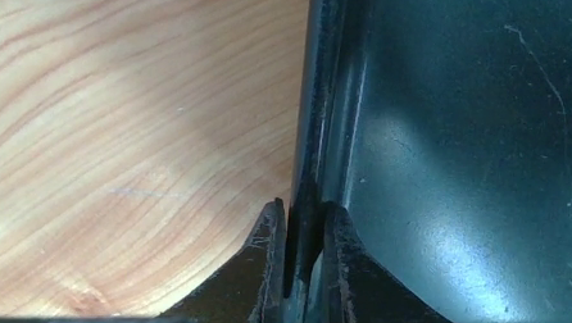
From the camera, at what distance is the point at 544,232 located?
16.8 centimetres

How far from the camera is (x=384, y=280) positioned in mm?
95

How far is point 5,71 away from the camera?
0.465 feet

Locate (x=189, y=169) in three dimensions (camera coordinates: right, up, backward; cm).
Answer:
(-2.7, -0.2, -15.8)

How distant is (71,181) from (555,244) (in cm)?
14.8

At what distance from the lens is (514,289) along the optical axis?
0.590 ft

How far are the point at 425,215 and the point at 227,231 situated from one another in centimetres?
6.0

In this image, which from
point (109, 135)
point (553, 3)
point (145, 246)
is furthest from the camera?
point (145, 246)

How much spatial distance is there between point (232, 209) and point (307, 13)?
63mm

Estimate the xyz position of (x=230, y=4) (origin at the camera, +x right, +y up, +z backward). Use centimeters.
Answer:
(-1.3, 3.7, -13.1)

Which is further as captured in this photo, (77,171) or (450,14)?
(77,171)

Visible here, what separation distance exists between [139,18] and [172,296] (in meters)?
0.095

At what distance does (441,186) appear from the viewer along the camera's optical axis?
160 millimetres

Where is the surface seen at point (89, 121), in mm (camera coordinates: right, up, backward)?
(-52, 11, -150)

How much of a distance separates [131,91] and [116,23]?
0.060 ft

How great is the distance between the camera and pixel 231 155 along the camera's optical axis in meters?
0.155

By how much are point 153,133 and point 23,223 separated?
0.053 meters

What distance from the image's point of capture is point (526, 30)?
0.134 meters

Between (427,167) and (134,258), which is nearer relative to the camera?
(427,167)

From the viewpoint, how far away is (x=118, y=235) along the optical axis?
0.172m

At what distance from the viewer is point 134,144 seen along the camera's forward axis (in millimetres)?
153

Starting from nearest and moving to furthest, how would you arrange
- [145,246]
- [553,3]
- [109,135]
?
[553,3], [109,135], [145,246]
